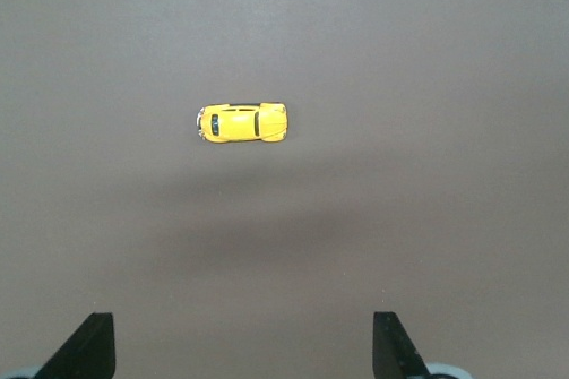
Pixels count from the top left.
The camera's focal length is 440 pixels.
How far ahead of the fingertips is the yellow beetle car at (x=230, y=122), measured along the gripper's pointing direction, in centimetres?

roughly 36.5 centimetres

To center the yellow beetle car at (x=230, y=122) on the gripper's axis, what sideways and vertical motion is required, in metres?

0.041 metres left, 0.067 metres up

